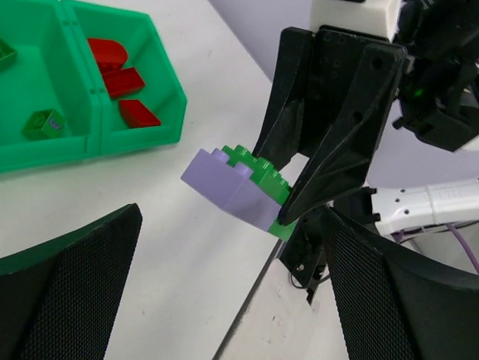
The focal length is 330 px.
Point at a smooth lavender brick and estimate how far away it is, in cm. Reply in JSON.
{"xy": [224, 185], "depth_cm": 15.4}
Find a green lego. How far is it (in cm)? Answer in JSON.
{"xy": [45, 124], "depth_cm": 34.7}
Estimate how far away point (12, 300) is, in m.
0.069
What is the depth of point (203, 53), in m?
0.624
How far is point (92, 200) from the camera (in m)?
0.388
